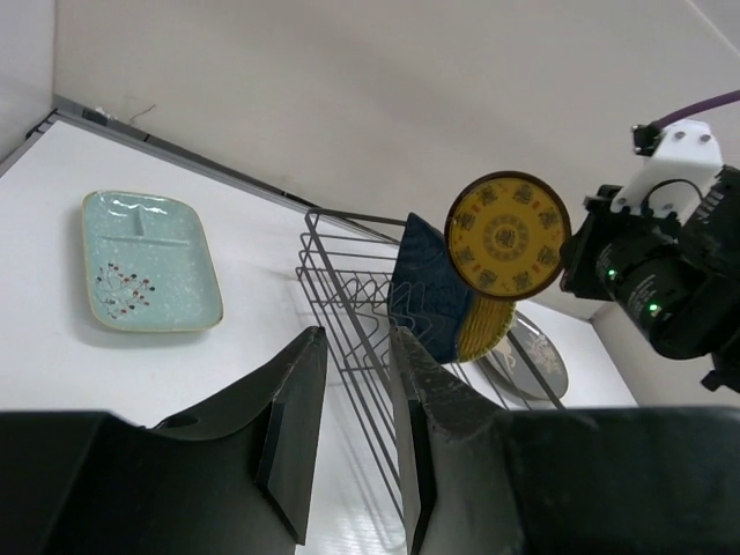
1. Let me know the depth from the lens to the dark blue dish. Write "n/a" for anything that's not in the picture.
About 61.9 centimetres.
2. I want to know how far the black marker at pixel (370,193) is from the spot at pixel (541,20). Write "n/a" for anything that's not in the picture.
n/a
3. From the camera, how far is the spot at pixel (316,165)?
About 77.0 centimetres.
